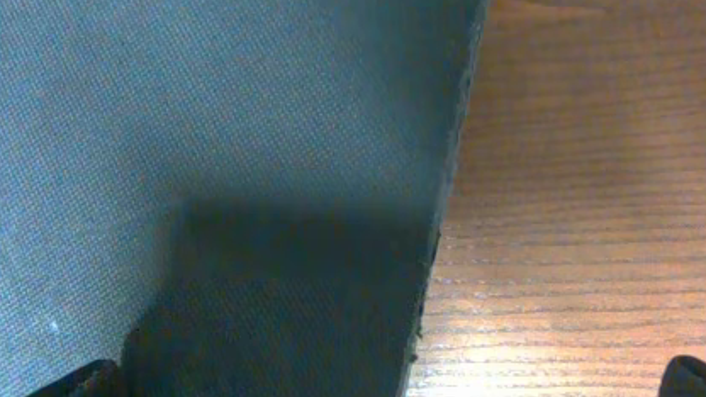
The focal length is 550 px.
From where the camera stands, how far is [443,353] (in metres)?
0.18

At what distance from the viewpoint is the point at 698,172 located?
0.17 meters

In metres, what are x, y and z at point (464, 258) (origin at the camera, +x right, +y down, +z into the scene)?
(0.037, 0.020, 0.181)

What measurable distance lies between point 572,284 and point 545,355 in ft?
0.08

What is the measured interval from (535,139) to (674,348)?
8.0 centimetres

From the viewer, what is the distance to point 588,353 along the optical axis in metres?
0.17

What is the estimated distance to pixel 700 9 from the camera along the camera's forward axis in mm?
176

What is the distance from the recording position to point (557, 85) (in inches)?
7.13

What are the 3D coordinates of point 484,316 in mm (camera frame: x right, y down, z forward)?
(43, 39, 178)

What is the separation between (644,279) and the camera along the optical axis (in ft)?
0.56

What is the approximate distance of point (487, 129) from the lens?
0.18 m

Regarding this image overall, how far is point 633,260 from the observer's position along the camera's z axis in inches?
6.81

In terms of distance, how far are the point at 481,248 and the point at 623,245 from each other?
0.05 meters

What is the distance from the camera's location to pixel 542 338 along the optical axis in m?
0.17

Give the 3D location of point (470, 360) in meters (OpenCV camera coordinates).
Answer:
(0.039, 0.053, 0.178)

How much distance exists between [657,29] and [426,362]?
0.442ft

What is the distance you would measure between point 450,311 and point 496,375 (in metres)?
0.03

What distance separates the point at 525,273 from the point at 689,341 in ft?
0.18
